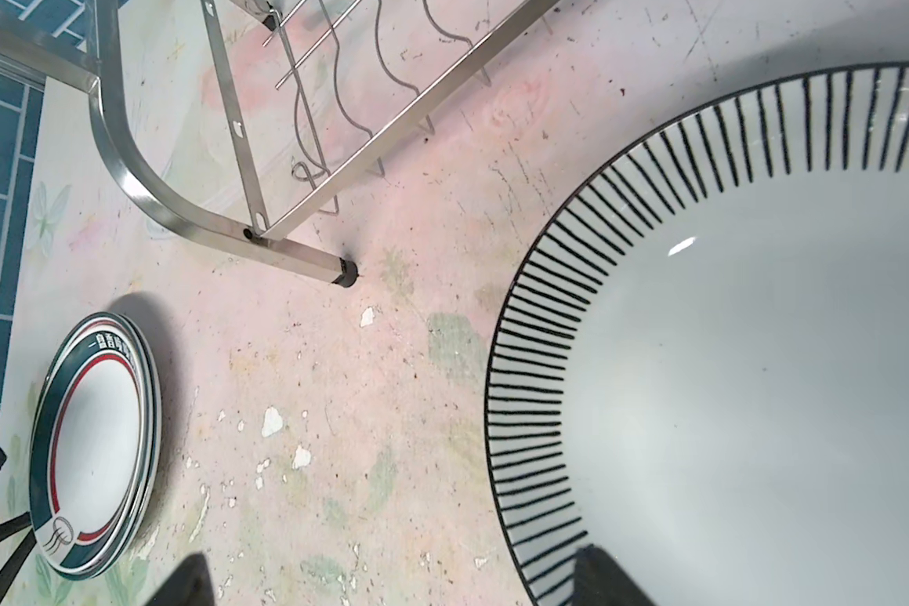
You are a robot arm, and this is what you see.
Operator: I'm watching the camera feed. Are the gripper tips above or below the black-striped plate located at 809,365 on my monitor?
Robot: Below
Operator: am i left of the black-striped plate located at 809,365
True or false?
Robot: True
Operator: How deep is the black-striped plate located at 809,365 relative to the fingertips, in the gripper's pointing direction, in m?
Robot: 0.086 m
